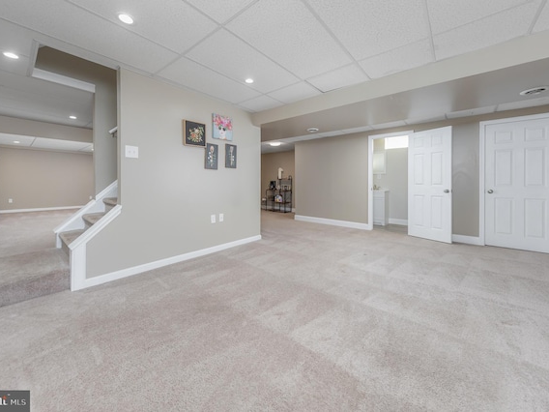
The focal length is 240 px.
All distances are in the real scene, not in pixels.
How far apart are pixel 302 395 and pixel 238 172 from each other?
3.46 meters

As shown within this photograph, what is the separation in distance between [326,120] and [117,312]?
12.4ft

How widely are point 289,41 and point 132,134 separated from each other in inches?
81.0

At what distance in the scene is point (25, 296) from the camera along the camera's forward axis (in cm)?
224

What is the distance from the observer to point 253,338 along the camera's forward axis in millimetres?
1719

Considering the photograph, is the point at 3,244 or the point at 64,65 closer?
the point at 64,65

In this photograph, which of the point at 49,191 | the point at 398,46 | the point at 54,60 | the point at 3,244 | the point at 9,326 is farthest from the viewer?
the point at 49,191

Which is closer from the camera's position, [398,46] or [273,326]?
[273,326]

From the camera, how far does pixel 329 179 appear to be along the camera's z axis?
665 cm

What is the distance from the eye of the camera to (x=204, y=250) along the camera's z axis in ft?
12.1

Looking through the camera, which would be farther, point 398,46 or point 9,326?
point 398,46

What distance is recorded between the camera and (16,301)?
7.19ft

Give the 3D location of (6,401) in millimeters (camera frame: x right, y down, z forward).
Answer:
(-1367, 997, 1198)

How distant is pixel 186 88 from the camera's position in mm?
3271

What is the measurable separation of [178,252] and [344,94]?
3179 millimetres

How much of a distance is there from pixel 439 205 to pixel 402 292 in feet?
9.72

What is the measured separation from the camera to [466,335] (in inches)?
69.3

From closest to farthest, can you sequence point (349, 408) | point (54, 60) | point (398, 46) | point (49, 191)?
point (349, 408) → point (398, 46) → point (54, 60) → point (49, 191)

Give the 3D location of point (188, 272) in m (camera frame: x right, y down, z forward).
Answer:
(-1.08, 0.83, 2.99)

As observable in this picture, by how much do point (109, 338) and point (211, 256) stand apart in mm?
1939

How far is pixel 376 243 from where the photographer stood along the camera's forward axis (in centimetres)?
450

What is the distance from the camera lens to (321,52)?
2383mm

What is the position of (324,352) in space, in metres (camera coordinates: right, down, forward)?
(0.33, 0.97, 1.57)
